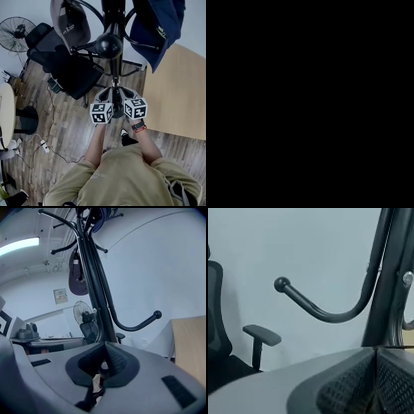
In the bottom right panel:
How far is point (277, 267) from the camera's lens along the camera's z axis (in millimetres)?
1130

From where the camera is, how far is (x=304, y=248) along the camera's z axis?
1.03 m

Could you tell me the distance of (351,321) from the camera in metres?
1.10

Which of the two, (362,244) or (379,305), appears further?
(362,244)

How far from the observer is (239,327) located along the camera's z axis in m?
1.44

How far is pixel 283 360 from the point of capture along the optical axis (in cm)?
140.6

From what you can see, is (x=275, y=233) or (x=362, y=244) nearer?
(x=362, y=244)

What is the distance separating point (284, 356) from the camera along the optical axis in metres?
1.39

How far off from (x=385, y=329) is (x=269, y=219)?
3.864 ft

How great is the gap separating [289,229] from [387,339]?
107.4 cm

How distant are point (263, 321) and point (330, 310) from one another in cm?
56.2

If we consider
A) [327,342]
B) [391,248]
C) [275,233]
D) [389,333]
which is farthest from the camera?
[327,342]

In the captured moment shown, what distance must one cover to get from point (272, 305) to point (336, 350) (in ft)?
1.93

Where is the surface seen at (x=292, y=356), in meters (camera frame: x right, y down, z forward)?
(-0.159, 0.375, 1.361)

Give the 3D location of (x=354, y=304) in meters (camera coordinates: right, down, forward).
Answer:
(0.295, -0.044, 1.049)

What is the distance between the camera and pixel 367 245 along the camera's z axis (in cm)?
88.8

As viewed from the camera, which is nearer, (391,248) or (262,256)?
(391,248)

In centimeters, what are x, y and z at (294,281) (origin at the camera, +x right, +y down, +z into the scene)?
(-12.6, -20.3, 112.7)

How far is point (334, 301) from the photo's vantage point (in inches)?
42.69

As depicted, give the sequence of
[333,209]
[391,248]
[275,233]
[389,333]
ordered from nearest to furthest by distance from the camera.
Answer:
[391,248], [389,333], [333,209], [275,233]

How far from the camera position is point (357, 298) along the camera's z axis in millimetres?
1030

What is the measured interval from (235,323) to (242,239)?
69.9 cm

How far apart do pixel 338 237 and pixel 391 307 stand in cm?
93.6
